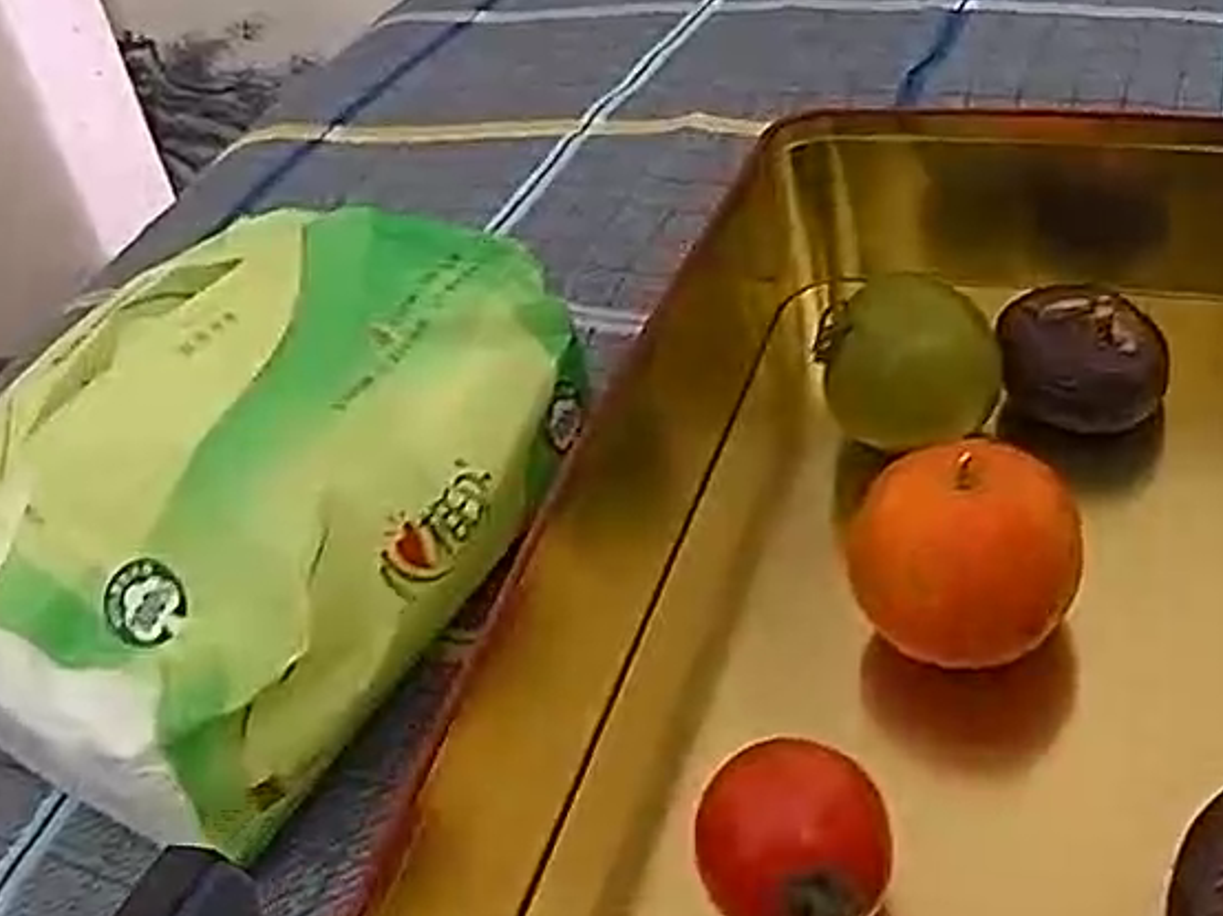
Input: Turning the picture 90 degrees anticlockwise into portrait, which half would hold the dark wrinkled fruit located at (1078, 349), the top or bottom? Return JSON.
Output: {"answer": "top"}
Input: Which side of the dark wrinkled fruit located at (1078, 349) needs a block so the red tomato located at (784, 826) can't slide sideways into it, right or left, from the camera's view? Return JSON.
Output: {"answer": "left"}
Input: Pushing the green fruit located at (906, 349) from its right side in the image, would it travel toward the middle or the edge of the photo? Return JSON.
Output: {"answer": "the middle"}
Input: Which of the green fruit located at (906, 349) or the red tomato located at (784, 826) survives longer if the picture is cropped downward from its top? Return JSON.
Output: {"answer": "the red tomato"}
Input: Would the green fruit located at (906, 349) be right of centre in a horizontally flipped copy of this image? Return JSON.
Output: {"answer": "no"}
